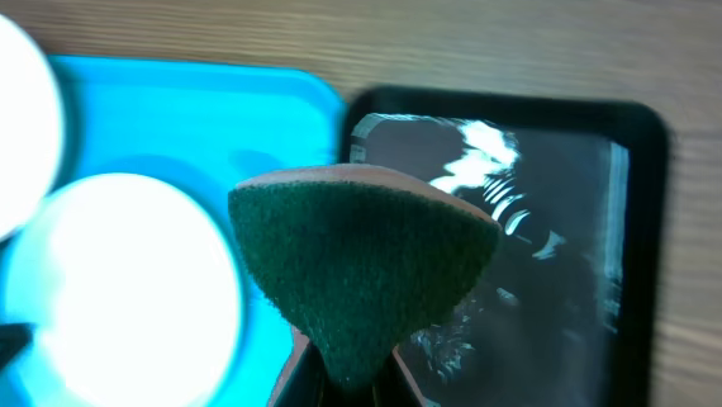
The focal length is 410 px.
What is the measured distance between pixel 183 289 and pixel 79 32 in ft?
0.748

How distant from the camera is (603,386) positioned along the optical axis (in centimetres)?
25.4

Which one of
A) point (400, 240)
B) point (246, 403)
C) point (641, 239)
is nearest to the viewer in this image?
point (400, 240)

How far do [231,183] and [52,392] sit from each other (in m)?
0.202

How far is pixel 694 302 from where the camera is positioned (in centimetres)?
25.5

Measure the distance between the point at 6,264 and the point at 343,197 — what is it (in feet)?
1.224

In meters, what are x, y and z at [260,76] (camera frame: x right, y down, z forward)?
(-0.072, -0.090, 0.290)

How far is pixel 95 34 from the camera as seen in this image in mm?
322

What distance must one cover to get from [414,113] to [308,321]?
0.228m

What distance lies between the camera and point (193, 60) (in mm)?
310

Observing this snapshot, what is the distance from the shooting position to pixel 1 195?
1.025 ft

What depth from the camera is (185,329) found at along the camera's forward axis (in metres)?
0.287

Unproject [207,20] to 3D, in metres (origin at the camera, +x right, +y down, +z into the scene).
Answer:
(-0.118, -0.140, 0.311)

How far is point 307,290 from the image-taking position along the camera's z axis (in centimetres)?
7.2

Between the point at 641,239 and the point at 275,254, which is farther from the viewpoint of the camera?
the point at 641,239

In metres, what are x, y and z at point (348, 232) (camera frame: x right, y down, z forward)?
(-0.002, 0.005, 0.069)

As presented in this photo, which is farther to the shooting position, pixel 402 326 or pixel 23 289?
pixel 23 289

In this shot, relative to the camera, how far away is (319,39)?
0.298 m

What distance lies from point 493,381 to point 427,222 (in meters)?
0.233

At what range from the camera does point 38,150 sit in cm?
30.8

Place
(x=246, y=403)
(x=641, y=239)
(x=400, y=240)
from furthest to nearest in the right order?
(x=246, y=403) > (x=641, y=239) > (x=400, y=240)

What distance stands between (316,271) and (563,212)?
238mm
